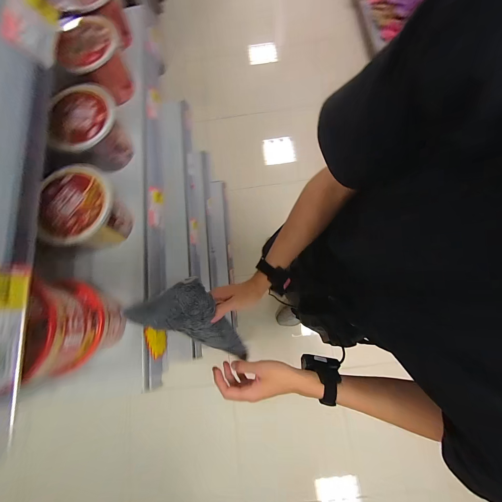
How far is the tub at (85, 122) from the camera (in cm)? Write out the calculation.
Edges: (94, 83), (94, 166)
Real size ≈ 16.3 cm
Apparent size = 166 − 83 = 83 px
Focal length ≈ 250 px
Distance from the camera = focal length × real size / apparent size = 250 × 16.3 / 83 = 49.1 cm
